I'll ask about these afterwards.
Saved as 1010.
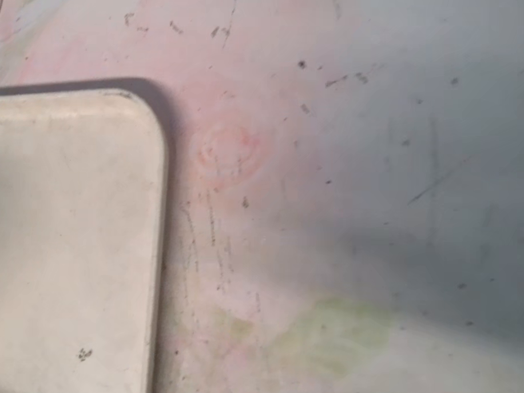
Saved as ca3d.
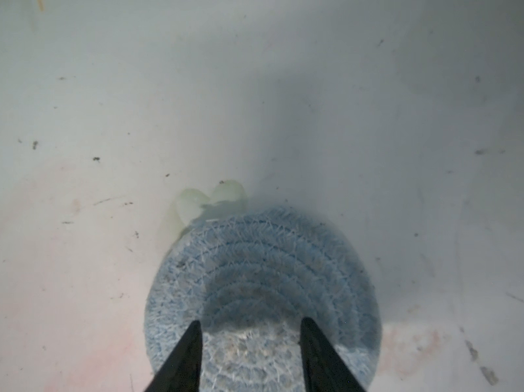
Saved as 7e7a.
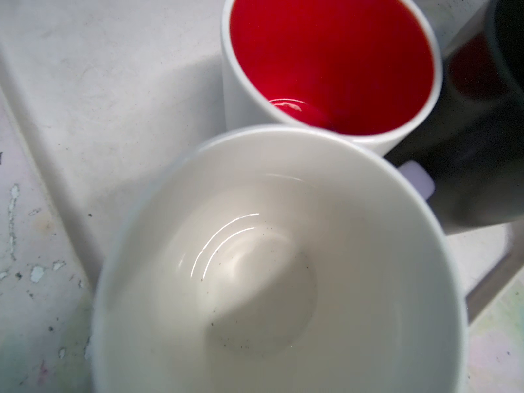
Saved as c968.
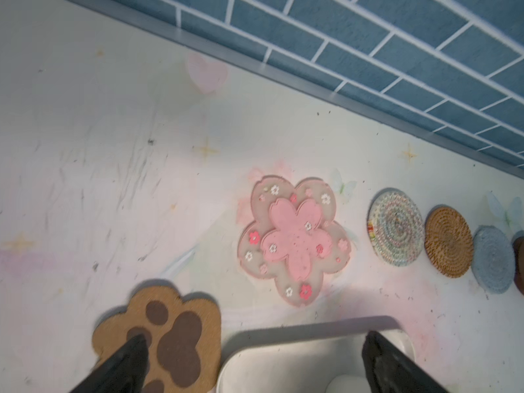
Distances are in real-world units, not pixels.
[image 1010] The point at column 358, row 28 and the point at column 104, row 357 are 19 centimetres apart.
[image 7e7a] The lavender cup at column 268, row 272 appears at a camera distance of 12 centimetres.
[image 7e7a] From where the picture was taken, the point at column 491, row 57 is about 8 centimetres away.
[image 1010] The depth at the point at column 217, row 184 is 19 centimetres.
